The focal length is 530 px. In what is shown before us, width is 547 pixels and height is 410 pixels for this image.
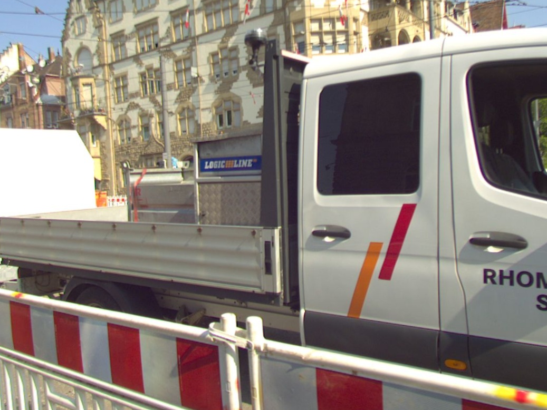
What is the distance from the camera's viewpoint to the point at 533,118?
2.51m

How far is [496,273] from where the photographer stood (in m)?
2.60

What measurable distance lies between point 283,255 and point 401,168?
2.85 feet

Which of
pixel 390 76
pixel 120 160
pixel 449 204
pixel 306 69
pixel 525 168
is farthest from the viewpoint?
pixel 120 160

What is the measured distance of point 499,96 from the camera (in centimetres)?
259

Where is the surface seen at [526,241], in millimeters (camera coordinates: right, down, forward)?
(1171, 163, 2601)

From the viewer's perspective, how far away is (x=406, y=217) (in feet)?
9.40

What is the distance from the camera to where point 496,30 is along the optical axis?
8.83 ft

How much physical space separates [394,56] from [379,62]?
0.09m

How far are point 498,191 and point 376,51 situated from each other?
3.26ft

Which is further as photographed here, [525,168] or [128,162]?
[128,162]

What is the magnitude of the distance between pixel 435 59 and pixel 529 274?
3.70 feet

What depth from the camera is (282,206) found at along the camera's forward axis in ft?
10.6

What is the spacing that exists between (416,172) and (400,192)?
14 cm

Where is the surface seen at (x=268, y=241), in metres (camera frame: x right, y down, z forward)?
(-0.04, 0.22, 3.26)

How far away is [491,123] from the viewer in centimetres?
265

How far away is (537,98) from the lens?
2.55 metres

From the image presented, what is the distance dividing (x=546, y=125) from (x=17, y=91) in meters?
60.9

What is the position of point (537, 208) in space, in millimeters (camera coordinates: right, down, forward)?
(1193, 14, 2543)

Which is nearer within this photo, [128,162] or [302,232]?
[302,232]

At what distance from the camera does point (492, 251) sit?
2.63 metres

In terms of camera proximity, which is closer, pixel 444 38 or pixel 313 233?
pixel 444 38

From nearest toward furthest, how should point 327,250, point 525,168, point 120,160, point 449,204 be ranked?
point 525,168
point 449,204
point 327,250
point 120,160
